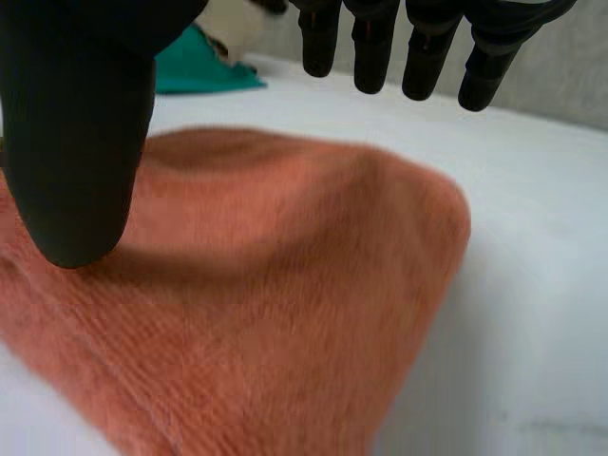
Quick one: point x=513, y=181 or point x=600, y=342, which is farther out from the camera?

point x=513, y=181

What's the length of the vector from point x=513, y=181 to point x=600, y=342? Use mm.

about 185 mm

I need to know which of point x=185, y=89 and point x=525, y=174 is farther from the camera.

point x=185, y=89

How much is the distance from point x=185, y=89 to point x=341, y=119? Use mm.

about 211 mm

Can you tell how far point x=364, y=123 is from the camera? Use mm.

about 446 mm

